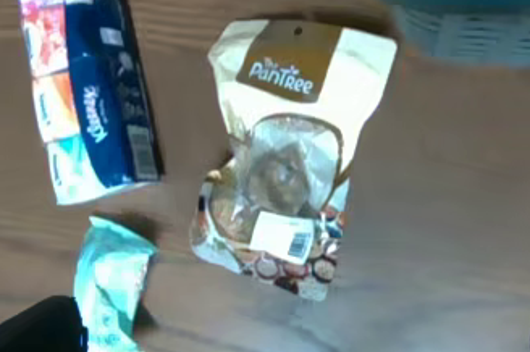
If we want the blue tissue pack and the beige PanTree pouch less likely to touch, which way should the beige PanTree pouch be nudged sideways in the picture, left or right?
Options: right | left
right
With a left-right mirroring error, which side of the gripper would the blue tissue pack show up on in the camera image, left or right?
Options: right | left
right
